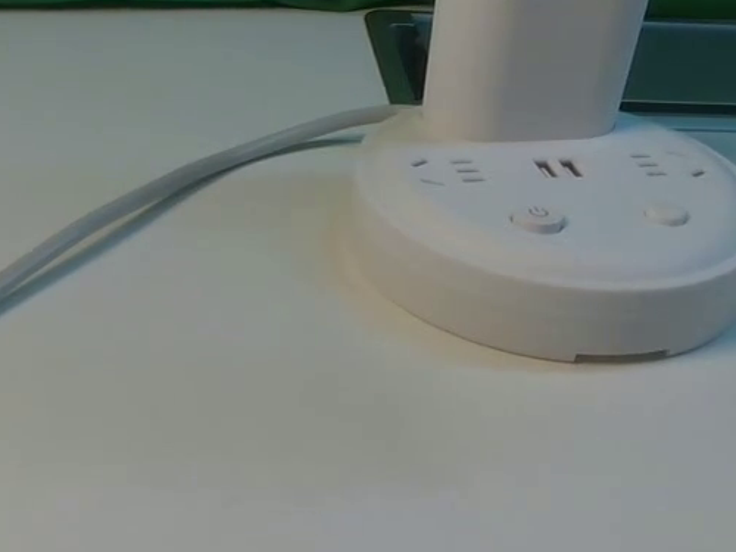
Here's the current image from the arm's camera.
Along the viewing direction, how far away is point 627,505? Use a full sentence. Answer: Looking through the camera, point 627,505 is about 35.1 centimeters away.
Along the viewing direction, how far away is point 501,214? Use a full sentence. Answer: Looking through the camera, point 501,214 is about 41.1 centimeters away.
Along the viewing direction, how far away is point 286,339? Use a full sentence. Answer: Looking through the camera, point 286,339 is about 39.7 centimeters away.
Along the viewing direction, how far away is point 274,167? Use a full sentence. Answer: Looking through the camera, point 274,167 is about 48.7 centimeters away.
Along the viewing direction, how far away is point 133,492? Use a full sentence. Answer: Looking through the camera, point 133,492 is about 33.2 centimeters away.
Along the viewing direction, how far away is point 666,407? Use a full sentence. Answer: Looking through the camera, point 666,407 is about 39.0 centimeters away.
